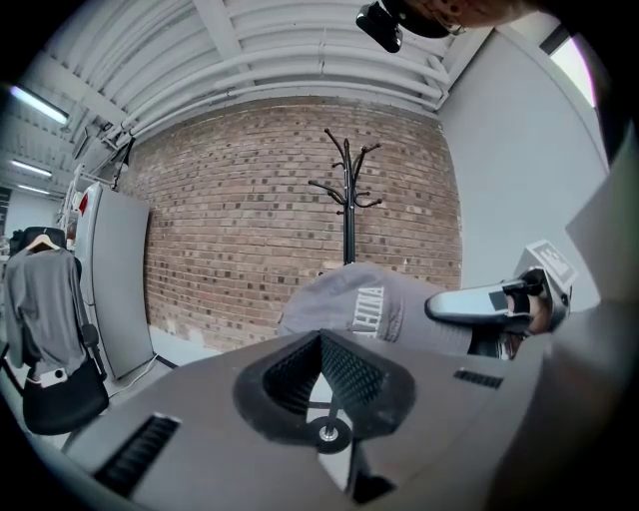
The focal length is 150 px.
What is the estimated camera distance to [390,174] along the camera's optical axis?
97.4 centimetres

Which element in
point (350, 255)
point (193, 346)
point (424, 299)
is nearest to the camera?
point (424, 299)

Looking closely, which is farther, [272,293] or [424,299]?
[272,293]

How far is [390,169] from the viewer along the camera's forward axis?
0.97 m

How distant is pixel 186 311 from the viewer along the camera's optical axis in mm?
950

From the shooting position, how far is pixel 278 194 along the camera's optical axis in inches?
38.27

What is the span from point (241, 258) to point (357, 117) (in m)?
1.47

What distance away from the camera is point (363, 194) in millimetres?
862

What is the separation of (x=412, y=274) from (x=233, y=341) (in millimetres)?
1388

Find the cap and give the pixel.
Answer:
(359, 303)

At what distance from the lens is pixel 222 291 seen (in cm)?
95.4

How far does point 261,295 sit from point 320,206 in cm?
71.8

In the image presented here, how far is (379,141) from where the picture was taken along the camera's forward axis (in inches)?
38.71

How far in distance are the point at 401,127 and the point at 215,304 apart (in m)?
2.10

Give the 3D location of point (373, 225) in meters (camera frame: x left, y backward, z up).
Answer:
(-0.359, -0.963, 0.201)

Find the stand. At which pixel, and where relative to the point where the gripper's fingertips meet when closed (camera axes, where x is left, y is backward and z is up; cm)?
(346, 200), offset (-11.6, -55.4, 30.7)

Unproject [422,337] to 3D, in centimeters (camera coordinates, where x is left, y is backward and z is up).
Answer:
(-9.9, -11.8, -8.0)

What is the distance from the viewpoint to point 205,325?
94.7 cm
